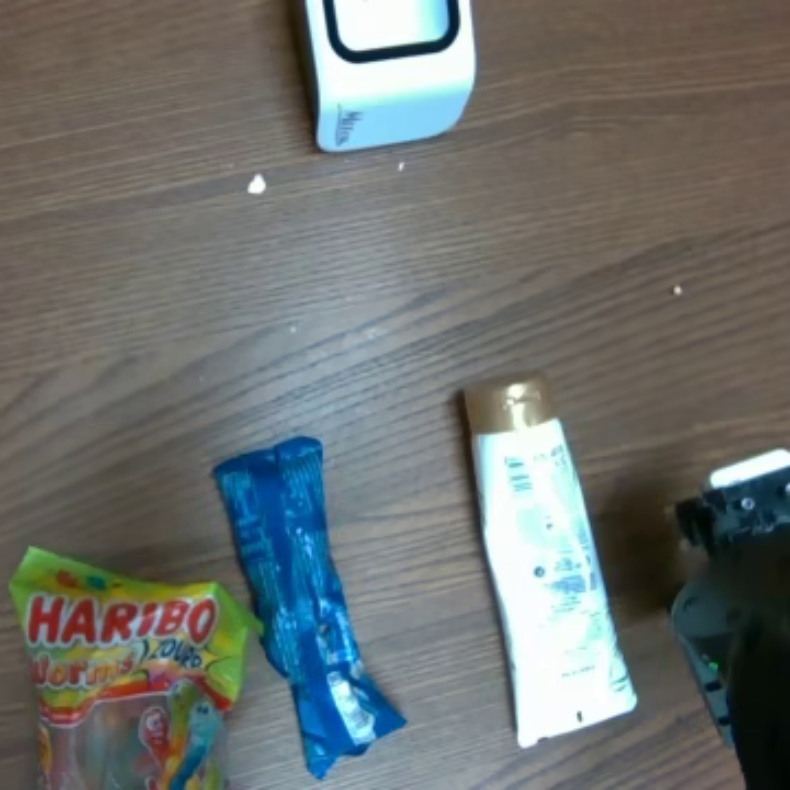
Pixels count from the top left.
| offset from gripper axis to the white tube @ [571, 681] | 133 millimetres right; 257 millimetres down |
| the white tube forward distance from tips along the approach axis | 227 millimetres |
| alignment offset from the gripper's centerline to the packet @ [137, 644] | 105 millimetres left; 201 millimetres down |
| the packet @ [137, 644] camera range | 363 millimetres |
